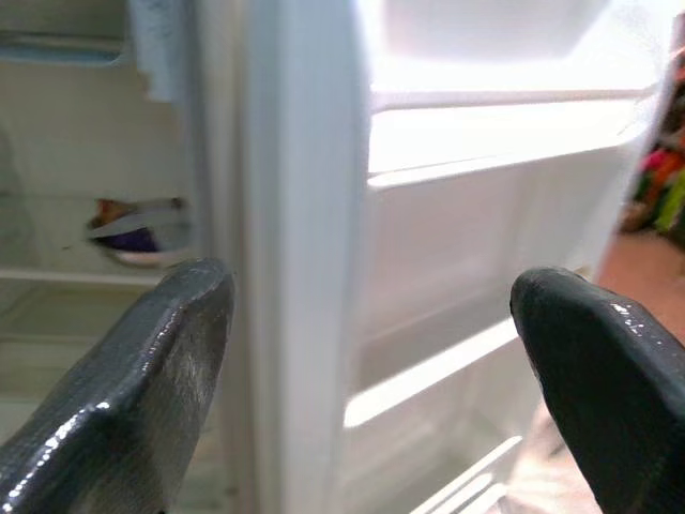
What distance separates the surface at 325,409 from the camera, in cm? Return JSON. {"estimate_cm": 28.7}
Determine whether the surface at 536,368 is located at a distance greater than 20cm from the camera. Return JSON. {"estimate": false}
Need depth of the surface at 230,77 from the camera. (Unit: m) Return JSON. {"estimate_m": 0.227}
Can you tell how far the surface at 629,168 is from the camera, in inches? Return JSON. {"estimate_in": 15.9}
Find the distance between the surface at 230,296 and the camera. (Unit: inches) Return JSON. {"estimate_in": 3.7}
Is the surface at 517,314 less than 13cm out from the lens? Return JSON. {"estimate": true}
